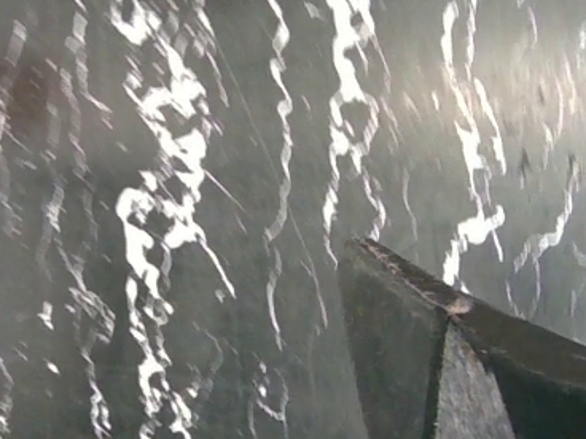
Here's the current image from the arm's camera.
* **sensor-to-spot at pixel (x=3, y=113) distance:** 44.5cm.
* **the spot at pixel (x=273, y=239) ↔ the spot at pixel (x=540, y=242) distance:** 13.4cm.
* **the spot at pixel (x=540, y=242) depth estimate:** 35.4cm.
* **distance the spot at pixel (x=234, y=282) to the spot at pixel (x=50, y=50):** 19.6cm.
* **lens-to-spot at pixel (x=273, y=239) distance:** 39.3cm.
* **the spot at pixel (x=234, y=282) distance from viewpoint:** 40.2cm.
